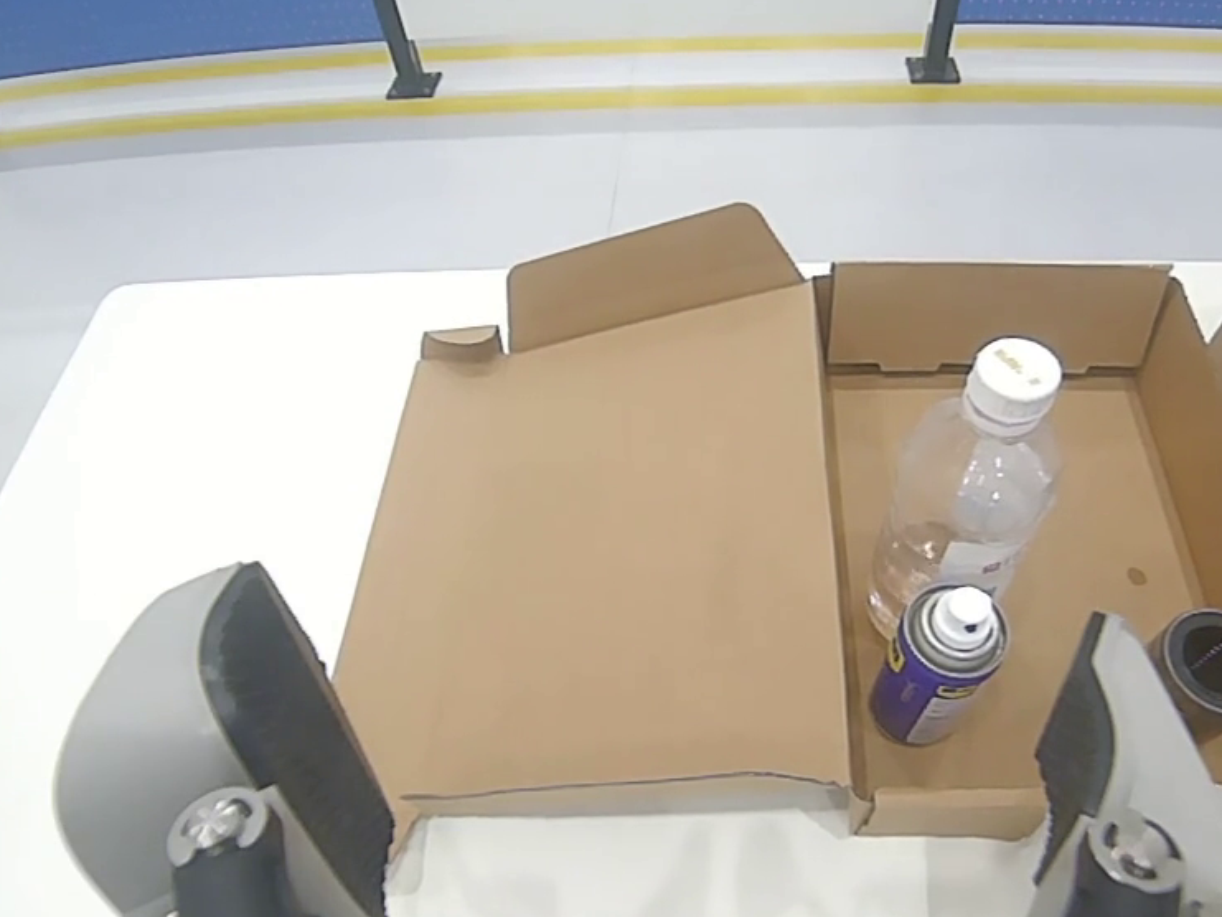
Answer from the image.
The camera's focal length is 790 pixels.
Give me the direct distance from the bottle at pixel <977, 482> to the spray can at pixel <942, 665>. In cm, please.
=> approx. 7.3 cm
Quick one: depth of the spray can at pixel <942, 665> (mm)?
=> approx. 315 mm
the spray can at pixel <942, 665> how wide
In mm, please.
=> approx. 39 mm
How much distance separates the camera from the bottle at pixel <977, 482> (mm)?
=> approx. 302 mm
